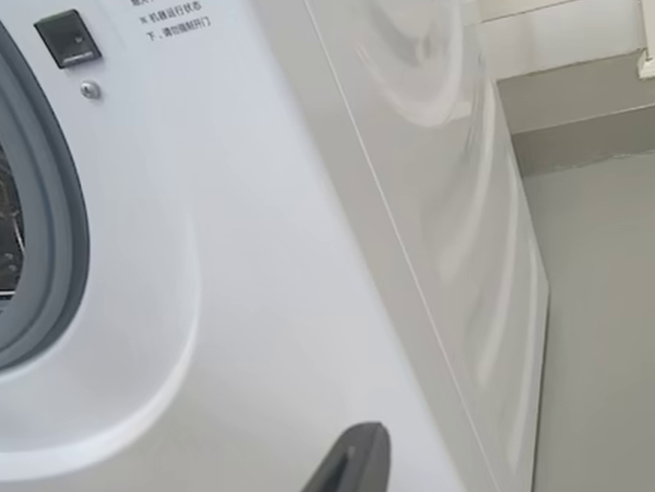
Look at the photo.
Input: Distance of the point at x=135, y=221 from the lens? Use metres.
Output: about 0.40 metres
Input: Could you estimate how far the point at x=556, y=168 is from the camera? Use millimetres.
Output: about 1047 millimetres
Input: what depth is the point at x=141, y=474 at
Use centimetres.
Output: about 49 centimetres
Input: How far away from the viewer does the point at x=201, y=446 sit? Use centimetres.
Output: about 46 centimetres
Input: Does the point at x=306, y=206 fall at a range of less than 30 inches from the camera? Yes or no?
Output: yes
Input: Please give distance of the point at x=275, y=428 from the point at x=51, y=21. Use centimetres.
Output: about 23 centimetres
